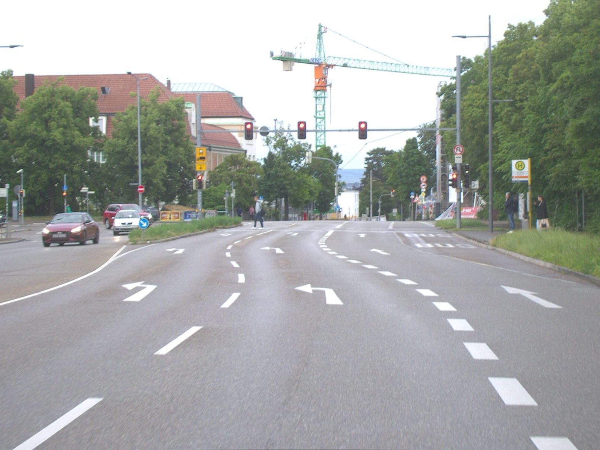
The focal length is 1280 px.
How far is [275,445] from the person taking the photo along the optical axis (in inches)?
334

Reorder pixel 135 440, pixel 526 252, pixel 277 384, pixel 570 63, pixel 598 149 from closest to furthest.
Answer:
pixel 135 440 → pixel 277 384 → pixel 526 252 → pixel 598 149 → pixel 570 63

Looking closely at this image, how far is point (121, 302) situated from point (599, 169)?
3397 cm

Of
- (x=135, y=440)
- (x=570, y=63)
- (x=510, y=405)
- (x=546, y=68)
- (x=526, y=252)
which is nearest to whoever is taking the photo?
(x=135, y=440)

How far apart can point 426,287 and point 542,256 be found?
38.1ft

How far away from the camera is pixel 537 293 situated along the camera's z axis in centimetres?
2318

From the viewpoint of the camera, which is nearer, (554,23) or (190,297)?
(190,297)

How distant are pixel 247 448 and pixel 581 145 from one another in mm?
49001

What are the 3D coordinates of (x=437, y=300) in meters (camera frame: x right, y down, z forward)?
(2.26, 1.23, 21.11)

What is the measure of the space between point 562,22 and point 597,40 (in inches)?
512

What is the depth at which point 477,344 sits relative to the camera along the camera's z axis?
49.1 feet

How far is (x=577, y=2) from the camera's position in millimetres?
74159

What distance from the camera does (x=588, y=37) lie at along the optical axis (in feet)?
174

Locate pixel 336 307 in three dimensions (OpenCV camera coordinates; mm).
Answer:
(550, 1242, 19505)

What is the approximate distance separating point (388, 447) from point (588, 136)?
45106 millimetres

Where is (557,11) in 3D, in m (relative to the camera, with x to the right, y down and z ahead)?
(15.00, -12.36, 74.99)

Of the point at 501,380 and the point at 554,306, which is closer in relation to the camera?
the point at 501,380

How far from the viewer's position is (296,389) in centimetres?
1098

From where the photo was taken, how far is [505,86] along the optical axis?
72.8 meters

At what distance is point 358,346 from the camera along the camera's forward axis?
1451cm

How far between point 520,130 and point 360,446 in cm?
5705

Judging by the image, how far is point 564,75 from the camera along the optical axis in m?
62.5

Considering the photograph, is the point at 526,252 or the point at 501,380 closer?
the point at 501,380
